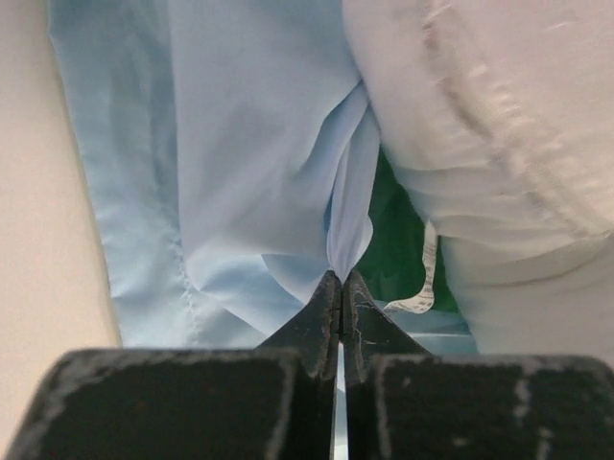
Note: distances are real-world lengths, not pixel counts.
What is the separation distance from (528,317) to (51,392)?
169 millimetres

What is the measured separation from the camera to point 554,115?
0.412 feet

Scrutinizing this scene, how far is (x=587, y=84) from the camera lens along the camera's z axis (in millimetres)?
119

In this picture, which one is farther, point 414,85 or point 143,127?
point 143,127

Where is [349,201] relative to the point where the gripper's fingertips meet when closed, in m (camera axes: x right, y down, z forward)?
(0.003, -0.028, 0.001)

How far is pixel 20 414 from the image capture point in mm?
178

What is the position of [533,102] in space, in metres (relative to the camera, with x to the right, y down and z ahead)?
(0.073, -0.041, 0.126)

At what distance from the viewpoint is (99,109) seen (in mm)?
185

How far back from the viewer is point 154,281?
198 millimetres

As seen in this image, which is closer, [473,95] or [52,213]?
[473,95]

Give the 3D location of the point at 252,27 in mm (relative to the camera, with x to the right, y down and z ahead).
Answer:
(-20, -75, 155)

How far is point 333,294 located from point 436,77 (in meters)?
0.08

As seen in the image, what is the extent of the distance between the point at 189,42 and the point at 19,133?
7.7cm

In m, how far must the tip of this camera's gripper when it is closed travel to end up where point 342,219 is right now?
0.02

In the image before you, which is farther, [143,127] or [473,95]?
[143,127]

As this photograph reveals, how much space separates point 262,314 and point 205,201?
0.05 meters

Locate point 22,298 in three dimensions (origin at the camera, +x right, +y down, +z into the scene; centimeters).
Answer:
(-11.4, 2.8, 17.6)

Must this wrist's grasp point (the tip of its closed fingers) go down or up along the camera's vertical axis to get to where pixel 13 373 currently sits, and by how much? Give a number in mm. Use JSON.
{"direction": "down", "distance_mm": 39}

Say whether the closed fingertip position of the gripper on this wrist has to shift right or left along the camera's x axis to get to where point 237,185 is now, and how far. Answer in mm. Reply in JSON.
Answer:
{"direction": "left", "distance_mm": 40}

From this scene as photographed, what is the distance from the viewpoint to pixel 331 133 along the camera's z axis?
0.505ft

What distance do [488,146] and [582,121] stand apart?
3.0 cm

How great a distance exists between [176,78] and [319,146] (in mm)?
65

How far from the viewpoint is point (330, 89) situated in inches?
5.94

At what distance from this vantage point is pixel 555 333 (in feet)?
0.51

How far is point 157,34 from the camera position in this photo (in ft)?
0.57
